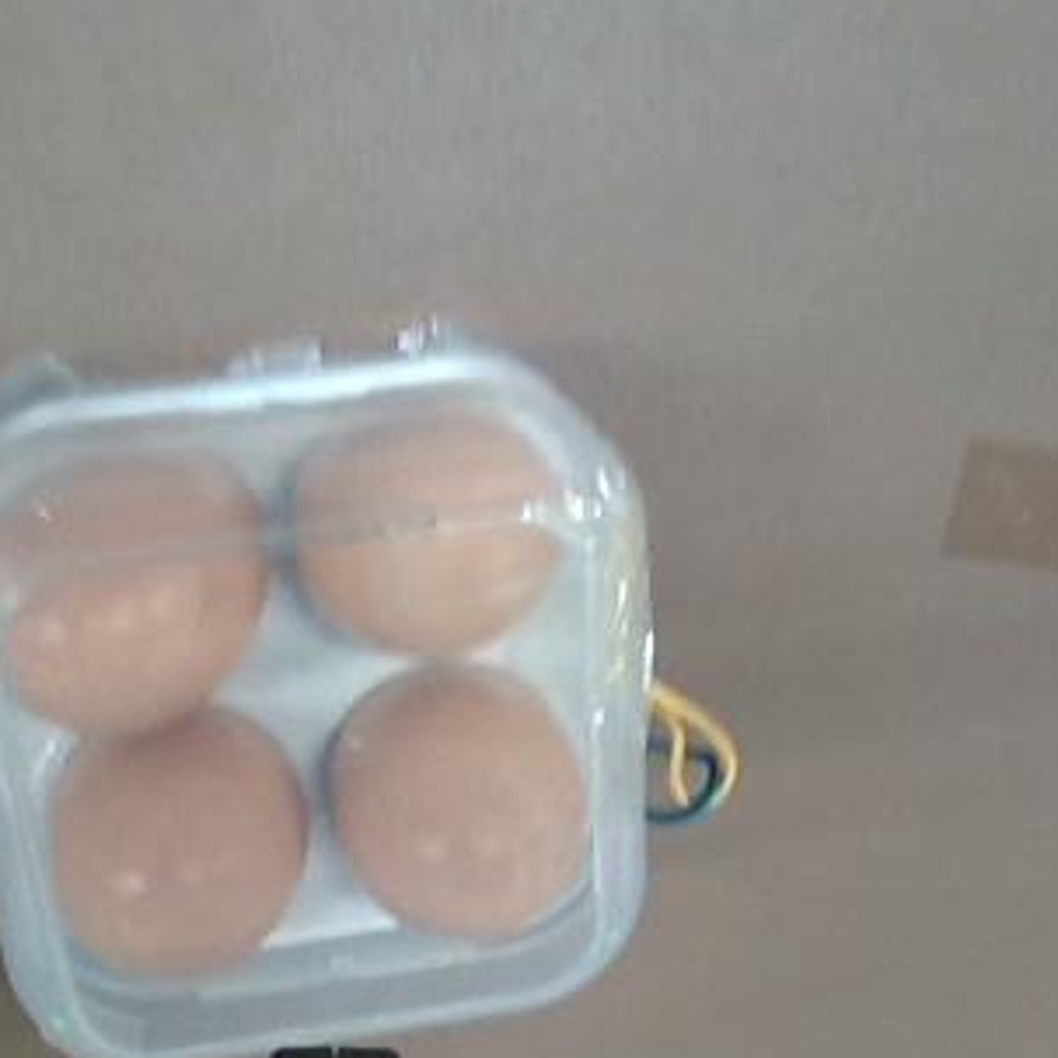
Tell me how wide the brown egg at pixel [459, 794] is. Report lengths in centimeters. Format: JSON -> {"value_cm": 4.1}
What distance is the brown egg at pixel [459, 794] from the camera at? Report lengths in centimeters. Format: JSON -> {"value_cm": 21.2}
